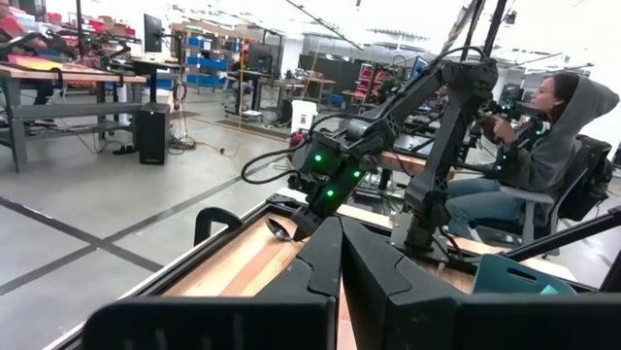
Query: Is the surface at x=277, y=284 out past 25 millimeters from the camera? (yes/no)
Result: yes
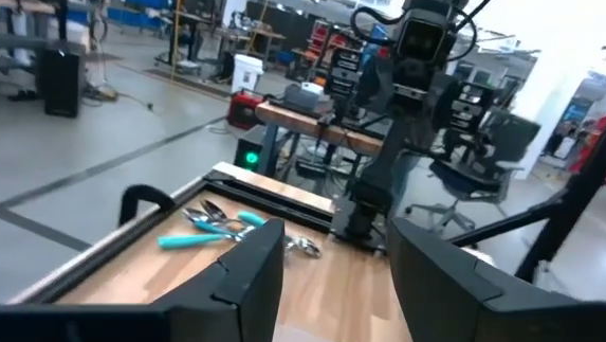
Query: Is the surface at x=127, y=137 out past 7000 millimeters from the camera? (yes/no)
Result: no
